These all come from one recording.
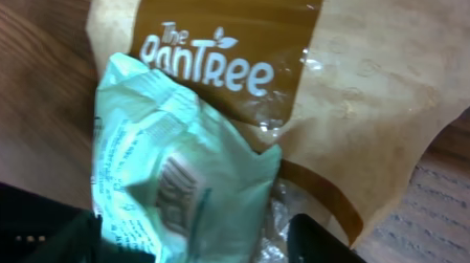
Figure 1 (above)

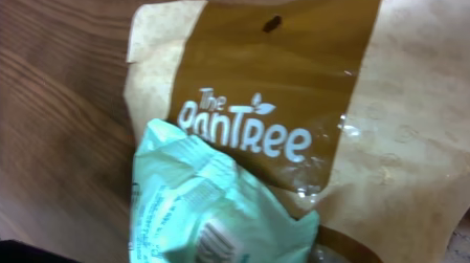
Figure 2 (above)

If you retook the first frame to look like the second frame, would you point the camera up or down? up
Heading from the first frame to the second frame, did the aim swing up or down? up
